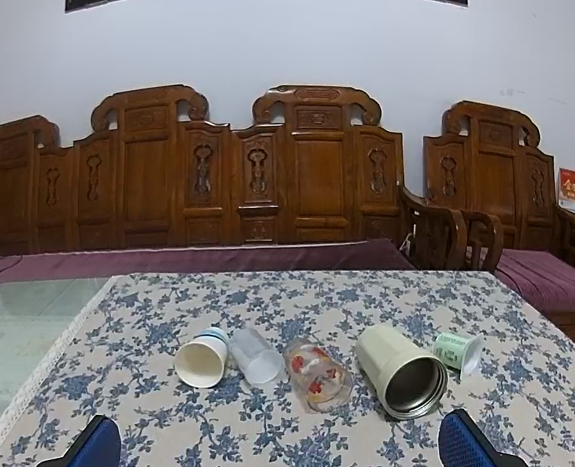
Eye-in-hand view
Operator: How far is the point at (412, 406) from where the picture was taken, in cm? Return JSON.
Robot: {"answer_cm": 45.9}
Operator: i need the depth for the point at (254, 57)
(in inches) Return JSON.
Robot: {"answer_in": 61.0}
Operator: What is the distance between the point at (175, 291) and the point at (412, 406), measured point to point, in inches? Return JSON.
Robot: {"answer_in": 21.9}
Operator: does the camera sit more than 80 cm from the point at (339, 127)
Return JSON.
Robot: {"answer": true}
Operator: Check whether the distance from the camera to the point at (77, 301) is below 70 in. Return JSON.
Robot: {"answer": true}
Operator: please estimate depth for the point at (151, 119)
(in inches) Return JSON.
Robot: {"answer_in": 61.3}
